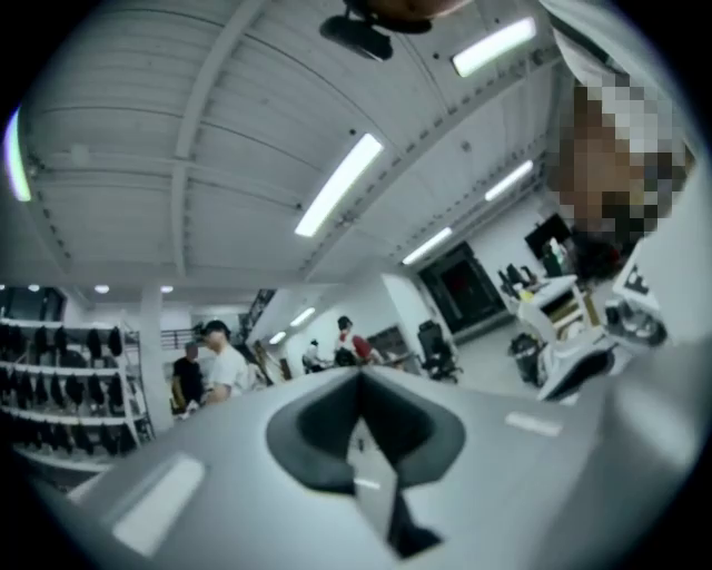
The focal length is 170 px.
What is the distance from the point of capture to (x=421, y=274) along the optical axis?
566.9 centimetres

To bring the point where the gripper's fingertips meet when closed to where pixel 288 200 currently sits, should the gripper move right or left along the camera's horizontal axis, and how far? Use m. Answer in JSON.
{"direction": "left", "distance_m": 0.799}

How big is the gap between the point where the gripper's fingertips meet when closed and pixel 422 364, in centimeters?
298.2

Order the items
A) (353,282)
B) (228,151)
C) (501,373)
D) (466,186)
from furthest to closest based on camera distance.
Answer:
1. (353,282)
2. (466,186)
3. (501,373)
4. (228,151)

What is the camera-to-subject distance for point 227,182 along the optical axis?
1.19 meters

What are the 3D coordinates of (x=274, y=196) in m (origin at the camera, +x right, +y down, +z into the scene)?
(-0.908, -0.965, 1.575)

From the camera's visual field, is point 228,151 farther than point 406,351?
No

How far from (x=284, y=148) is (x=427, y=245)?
2959mm

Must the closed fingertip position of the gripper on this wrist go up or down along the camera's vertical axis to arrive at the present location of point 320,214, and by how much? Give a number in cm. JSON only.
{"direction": "up", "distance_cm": 75.6}

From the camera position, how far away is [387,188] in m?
1.84

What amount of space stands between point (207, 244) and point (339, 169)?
1.84m

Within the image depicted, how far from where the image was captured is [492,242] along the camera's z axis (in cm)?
377.5

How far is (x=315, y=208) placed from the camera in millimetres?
1500

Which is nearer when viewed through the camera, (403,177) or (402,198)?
(403,177)

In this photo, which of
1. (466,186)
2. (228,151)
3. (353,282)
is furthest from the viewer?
(353,282)

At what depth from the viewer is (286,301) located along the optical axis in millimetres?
3896

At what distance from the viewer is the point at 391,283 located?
3541 millimetres

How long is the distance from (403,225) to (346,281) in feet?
5.99

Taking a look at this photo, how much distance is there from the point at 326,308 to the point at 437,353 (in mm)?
2945

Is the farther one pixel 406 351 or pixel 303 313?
pixel 303 313

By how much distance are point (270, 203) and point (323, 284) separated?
2.06 m

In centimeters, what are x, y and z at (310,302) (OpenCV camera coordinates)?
(-132.7, 47.0, 458.2)

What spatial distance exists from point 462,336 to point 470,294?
2183mm

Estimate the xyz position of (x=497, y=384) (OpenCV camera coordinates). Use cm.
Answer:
(170.6, 121.4, 151.3)

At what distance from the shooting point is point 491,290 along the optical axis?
5.14m

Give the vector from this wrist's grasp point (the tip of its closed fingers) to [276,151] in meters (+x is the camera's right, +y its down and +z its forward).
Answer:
(-0.740, -1.252, 1.065)

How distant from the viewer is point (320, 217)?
158.6 cm
